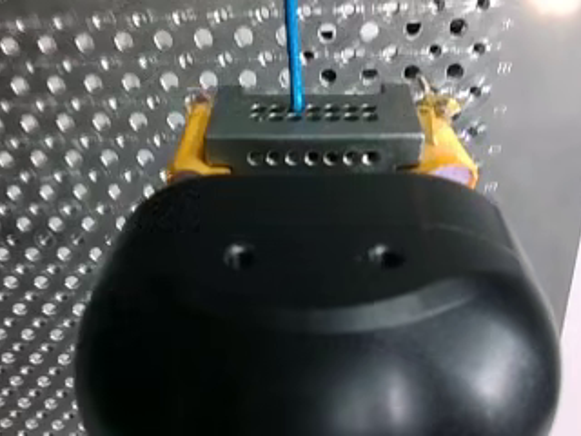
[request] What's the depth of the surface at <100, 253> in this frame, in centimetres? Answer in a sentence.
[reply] The distance from the camera to the surface at <100, 253> is 32.7 cm.
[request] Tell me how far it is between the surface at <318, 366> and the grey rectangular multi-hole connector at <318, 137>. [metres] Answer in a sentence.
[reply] The real-world distance between the surface at <318, 366> and the grey rectangular multi-hole connector at <318, 137> is approximately 0.064 m.
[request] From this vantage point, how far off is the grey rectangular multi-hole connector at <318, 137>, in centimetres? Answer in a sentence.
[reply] The grey rectangular multi-hole connector at <318, 137> is at a depth of 11.9 cm.
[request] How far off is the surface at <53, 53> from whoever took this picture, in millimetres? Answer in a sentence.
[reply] The surface at <53, 53> appears at a camera distance of 278 mm.
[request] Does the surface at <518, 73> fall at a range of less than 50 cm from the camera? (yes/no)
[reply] yes
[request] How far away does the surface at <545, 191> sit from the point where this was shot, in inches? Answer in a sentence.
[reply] The camera is separated from the surface at <545, 191> by 11.2 in.
